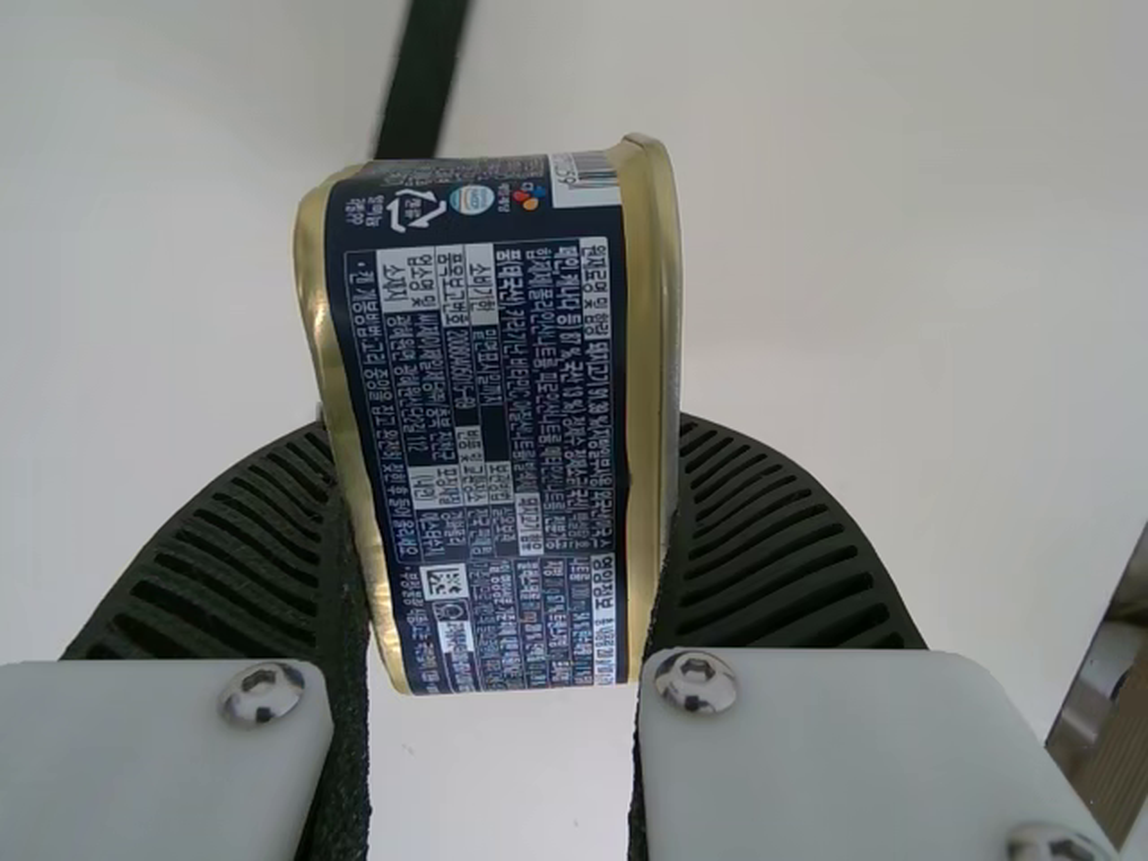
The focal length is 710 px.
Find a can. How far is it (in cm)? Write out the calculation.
Pixel: (492, 300)
Edges: (331, 440), (677, 403)
Size in the image = √((677 − 331)² + (440 − 403)²) = 348 px
True size ≈ 4.7 cm
Distance from the camera = focal length × true size ÷ size in the image = 710 × 4.7 ÷ 348 = 9.6 cm
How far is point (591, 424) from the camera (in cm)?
9.4
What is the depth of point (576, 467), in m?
0.096
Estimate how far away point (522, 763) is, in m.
0.282
